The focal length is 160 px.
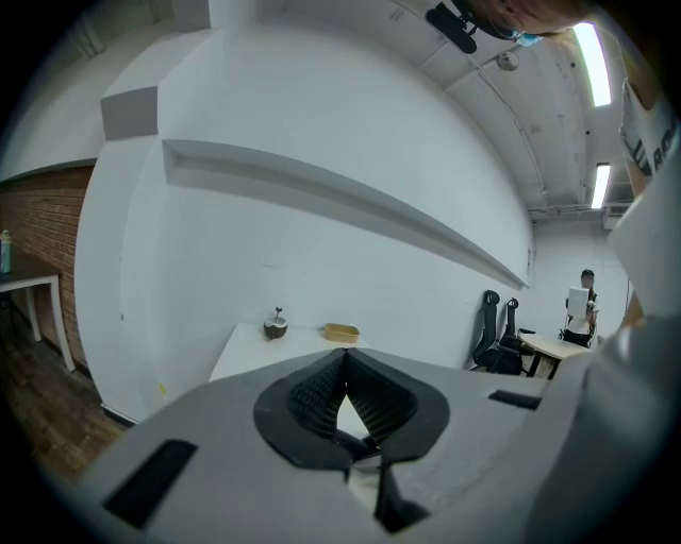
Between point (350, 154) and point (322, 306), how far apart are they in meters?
0.761

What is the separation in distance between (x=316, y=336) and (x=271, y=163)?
0.830 meters

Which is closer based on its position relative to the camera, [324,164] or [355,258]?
[324,164]

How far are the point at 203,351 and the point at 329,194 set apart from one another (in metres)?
1.029

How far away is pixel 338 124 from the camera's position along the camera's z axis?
0.621 metres

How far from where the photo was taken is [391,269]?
0.959m

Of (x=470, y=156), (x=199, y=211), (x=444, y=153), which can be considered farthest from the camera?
(x=470, y=156)

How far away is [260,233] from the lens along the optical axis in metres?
0.682

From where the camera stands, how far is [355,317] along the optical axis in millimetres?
895

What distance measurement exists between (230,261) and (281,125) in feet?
2.114

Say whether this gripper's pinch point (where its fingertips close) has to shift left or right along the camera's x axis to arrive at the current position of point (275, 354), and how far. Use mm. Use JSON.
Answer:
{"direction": "left", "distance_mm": 246}

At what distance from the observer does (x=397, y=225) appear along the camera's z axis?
95.6 centimetres

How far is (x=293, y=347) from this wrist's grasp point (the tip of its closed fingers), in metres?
0.569

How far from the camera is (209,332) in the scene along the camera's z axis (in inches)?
24.25

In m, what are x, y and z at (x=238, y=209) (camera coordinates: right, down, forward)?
(-0.475, -0.275, 0.638)

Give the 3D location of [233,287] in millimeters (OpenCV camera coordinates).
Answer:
(-500, 82, 655)

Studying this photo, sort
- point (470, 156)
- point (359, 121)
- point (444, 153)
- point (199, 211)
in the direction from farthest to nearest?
point (470, 156), point (444, 153), point (359, 121), point (199, 211)

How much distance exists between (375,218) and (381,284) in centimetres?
39.0

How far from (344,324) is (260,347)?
47.1 centimetres

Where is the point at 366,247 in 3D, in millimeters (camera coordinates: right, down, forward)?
(134, -127, 885)

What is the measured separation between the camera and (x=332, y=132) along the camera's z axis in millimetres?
613

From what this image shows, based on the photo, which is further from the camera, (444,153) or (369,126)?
(444,153)

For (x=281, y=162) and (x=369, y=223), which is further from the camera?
(x=369, y=223)

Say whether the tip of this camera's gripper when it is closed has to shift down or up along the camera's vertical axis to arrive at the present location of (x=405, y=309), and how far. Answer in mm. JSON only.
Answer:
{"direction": "down", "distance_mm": 221}

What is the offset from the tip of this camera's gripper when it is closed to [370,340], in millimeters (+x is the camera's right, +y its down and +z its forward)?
(169, 392, 839)

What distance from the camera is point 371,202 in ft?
2.809

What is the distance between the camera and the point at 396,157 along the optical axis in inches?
29.74
